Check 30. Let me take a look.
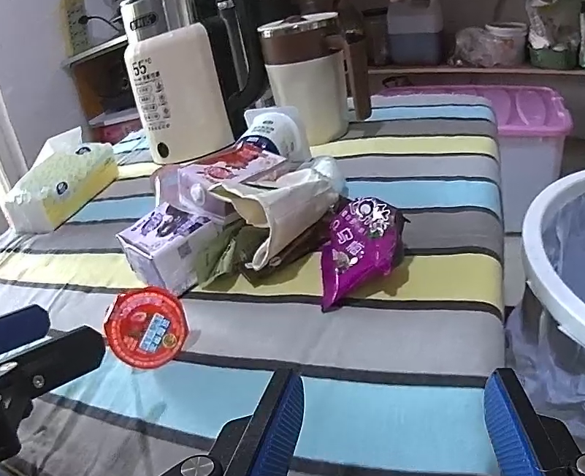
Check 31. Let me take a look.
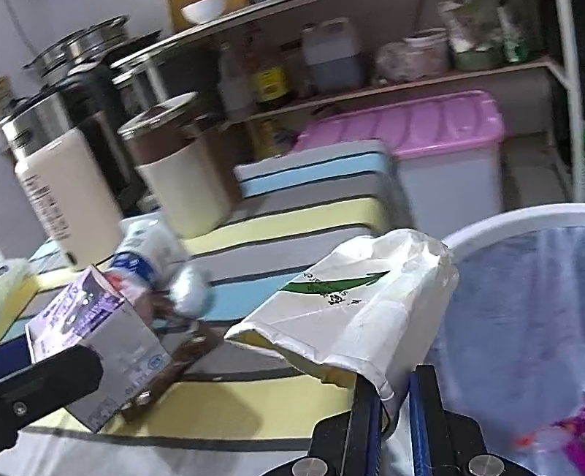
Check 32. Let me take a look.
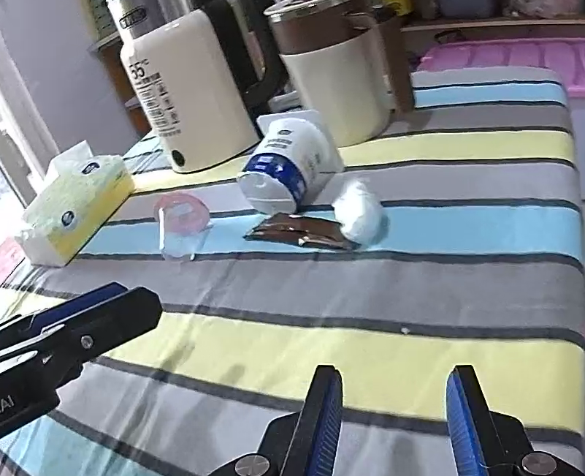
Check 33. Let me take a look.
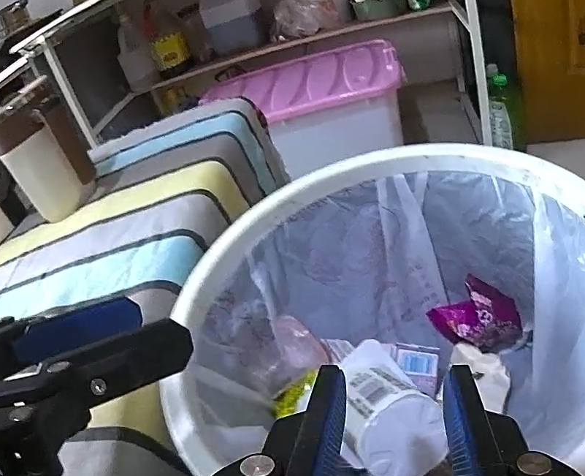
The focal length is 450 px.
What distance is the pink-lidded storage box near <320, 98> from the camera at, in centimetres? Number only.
92.3

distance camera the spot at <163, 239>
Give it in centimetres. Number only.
31.8

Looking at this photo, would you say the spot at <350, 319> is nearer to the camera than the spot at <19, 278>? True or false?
true

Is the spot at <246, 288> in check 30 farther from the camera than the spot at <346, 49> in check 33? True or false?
false

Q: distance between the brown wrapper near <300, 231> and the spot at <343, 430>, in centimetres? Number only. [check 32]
14.6

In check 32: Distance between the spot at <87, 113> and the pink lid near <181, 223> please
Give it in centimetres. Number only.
128.6

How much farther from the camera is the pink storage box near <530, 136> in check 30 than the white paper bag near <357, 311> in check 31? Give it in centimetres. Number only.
75.2

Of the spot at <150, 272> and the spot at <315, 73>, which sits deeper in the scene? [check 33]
spot at <315, 73>

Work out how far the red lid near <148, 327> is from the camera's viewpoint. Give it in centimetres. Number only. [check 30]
23.8

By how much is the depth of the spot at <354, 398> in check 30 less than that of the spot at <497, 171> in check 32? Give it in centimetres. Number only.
9.4

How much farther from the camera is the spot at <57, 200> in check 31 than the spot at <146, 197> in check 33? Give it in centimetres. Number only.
10.5

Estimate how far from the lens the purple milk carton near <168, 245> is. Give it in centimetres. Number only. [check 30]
28.5

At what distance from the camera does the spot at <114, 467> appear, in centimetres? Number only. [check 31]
24.5

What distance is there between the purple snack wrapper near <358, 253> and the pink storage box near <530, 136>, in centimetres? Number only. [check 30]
83.5

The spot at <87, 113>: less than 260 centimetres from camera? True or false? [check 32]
true

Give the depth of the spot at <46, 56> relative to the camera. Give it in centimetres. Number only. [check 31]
143.5

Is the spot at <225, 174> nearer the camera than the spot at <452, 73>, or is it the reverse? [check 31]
spot at <225, 174>

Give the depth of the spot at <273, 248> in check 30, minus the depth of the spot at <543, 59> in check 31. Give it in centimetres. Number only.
-75.9

